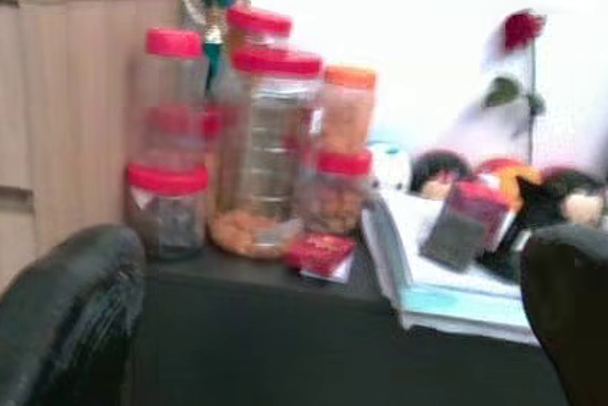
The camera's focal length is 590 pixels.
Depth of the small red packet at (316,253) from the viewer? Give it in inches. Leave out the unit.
28.9
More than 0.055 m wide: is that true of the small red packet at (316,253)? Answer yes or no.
yes
